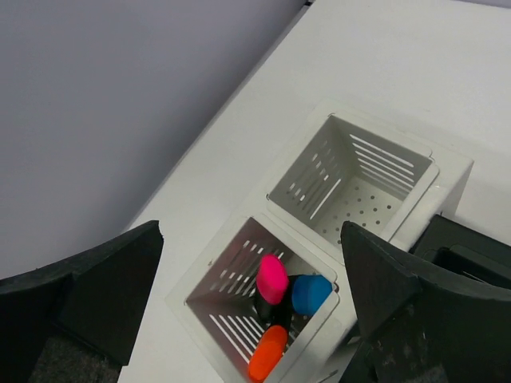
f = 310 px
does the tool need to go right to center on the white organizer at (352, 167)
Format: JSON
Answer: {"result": true}
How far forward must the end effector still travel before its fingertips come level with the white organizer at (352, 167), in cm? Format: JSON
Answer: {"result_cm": 11.8}
